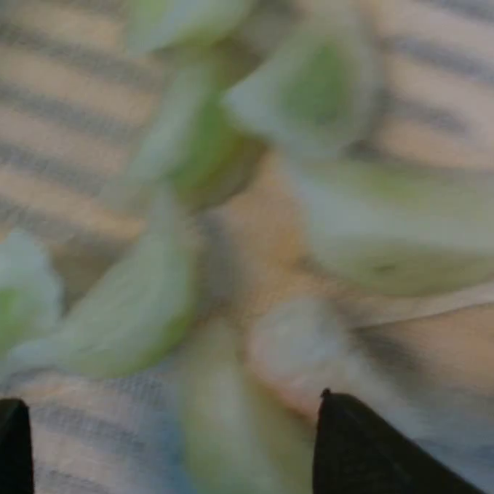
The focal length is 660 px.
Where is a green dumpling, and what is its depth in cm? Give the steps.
Position in the image: (230, 428)
Opposite edges: (181, 431), (296, 417)
Apparent size = √((296 − 181)² + (431 − 417)²) = 116 px
Actual size ≈ 2.5 cm
Distance = focal length × actual size / apparent size = 660 × 2.5 / 116 = 14.2 cm
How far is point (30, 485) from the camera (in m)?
0.113
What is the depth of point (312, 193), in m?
0.128
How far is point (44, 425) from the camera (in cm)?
14.9
